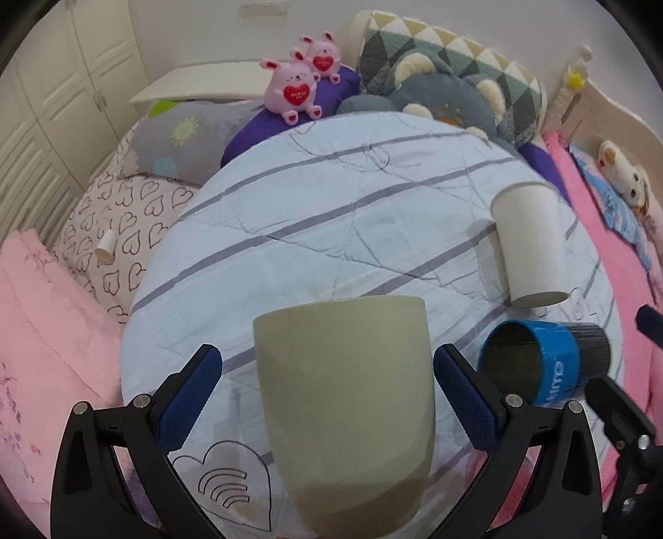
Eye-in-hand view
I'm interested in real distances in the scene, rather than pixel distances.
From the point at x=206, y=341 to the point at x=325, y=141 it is 20.4 cm.
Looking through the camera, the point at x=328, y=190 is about 19.8 cm away.
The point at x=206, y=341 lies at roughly 14.1 cm from the camera.
